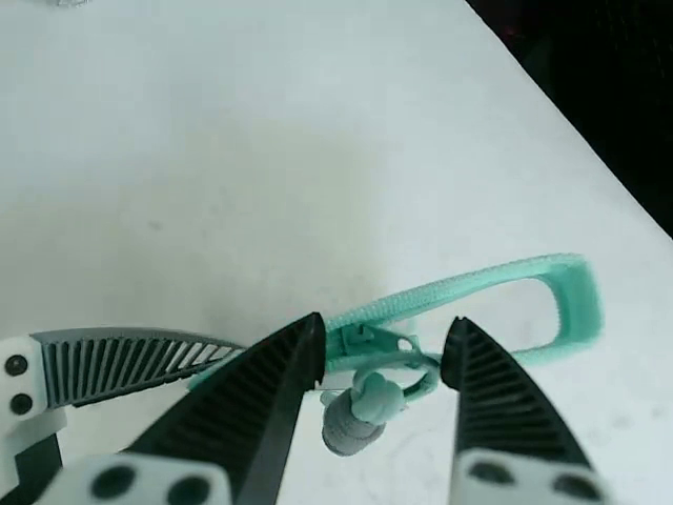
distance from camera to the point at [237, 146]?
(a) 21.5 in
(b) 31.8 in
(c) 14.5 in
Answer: c
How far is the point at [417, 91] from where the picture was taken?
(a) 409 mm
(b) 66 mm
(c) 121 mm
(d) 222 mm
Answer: a
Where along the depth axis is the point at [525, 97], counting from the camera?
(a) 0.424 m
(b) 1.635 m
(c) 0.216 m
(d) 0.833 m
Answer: a
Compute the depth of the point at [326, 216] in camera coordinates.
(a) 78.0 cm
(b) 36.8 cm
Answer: b
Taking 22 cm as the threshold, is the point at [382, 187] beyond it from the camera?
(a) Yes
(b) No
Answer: a
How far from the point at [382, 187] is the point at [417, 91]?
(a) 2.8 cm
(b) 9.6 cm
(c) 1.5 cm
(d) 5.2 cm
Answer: b
